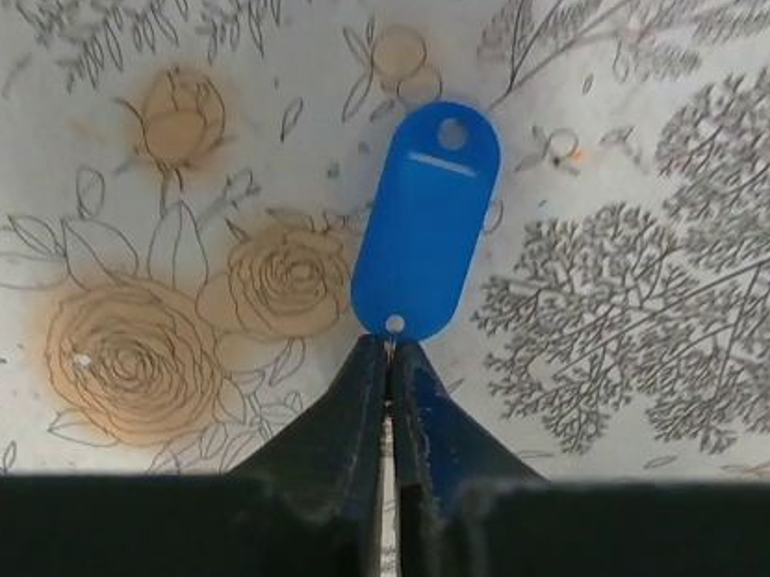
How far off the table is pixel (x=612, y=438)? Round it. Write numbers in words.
Zero centimetres
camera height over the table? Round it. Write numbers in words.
Fourteen centimetres
